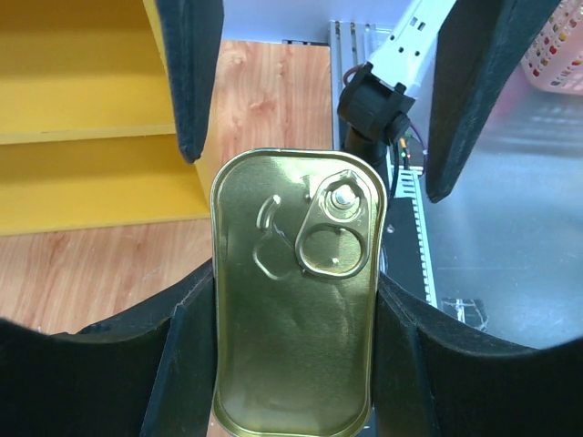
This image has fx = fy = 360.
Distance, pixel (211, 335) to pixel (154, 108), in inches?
About 10.7 in
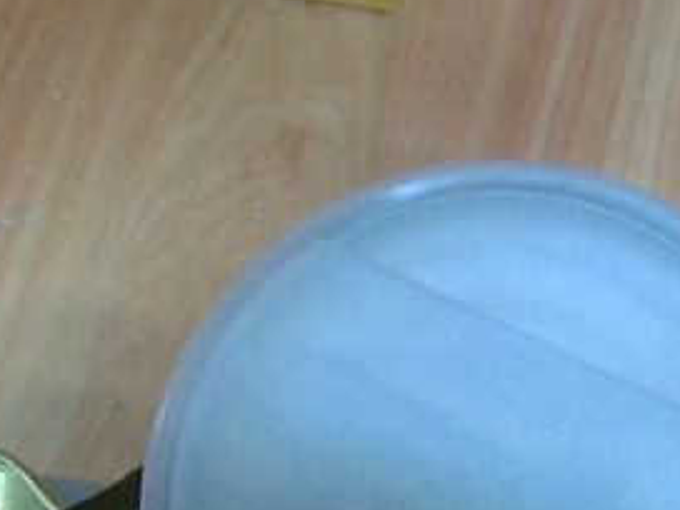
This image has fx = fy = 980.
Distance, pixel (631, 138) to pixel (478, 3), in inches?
About 1.9 in
